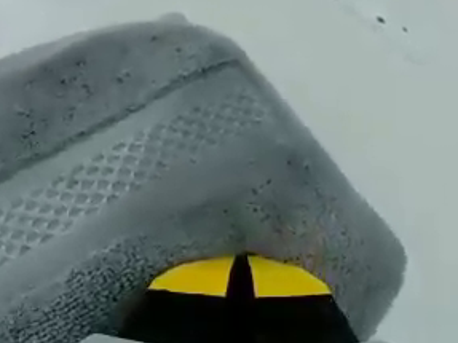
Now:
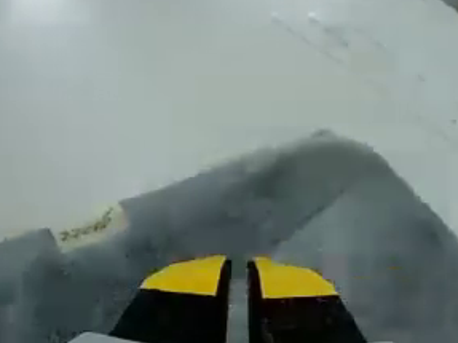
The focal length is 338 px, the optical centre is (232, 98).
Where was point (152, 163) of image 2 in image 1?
out of view
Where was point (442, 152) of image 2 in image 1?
[348, 43]
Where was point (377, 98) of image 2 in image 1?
out of view
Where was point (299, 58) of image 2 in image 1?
out of view
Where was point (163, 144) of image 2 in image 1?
out of view
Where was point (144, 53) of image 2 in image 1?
out of view
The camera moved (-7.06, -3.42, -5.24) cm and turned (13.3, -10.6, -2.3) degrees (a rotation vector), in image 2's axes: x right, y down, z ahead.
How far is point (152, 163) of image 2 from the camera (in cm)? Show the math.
In image 1: out of view, so can't triangulate
Estimated depth ≈ 20.4 cm
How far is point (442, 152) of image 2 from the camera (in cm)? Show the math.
In image 1: (348, 43)
Lens distortion: too large to triangulate
Estimated depth ≈ 27.9 cm
